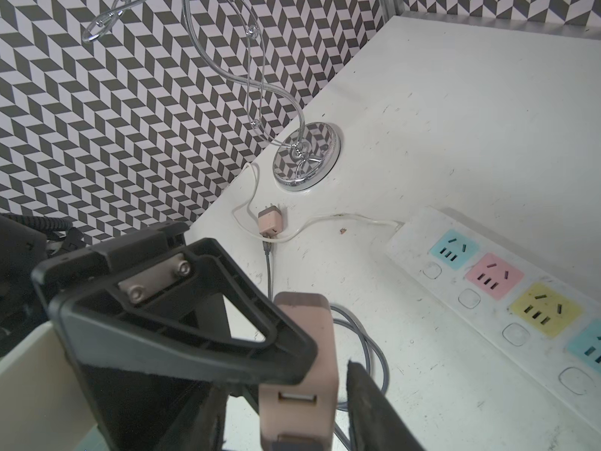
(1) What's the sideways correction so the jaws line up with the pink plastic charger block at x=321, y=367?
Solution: 0.5 in to the right
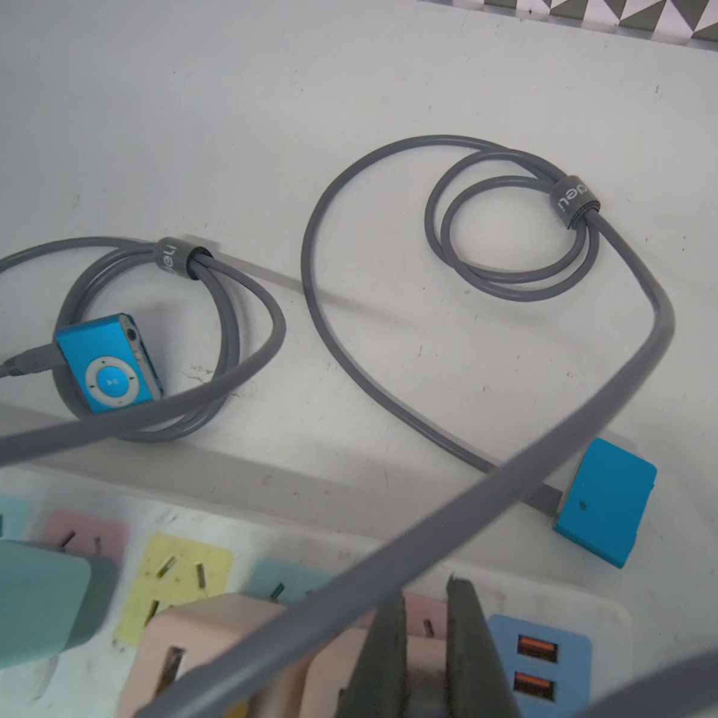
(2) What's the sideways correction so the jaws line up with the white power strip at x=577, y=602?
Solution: 2.4 in to the right
